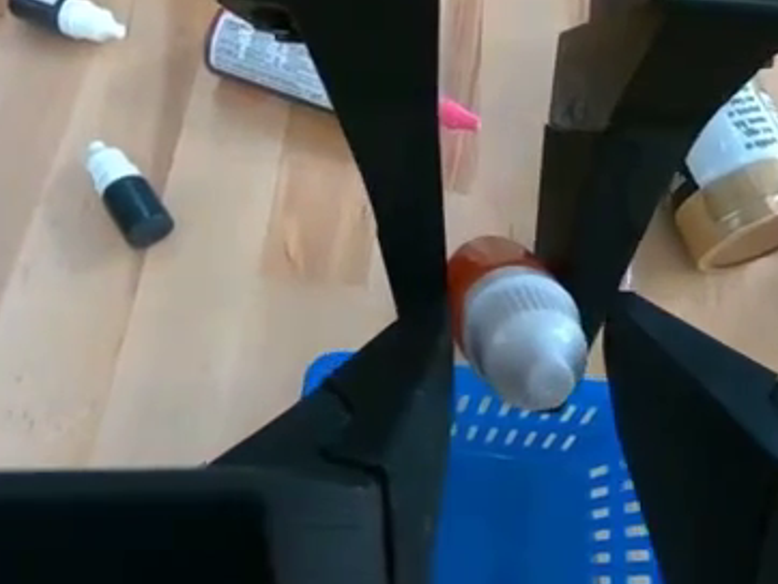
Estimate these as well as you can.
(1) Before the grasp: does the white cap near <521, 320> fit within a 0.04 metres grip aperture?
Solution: Yep
